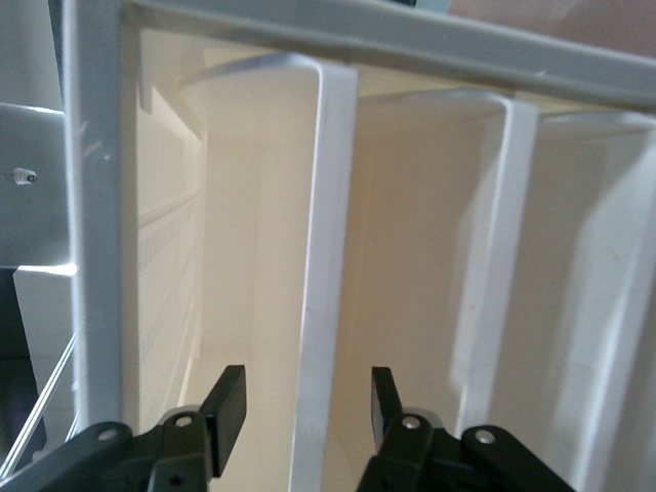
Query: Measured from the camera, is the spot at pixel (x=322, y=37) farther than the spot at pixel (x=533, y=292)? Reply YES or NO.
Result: NO
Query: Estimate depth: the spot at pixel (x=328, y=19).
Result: 11.2 centimeters
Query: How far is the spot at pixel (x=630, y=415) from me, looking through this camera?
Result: 20.0 centimeters
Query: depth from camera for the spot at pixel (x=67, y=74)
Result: 10.0 centimeters
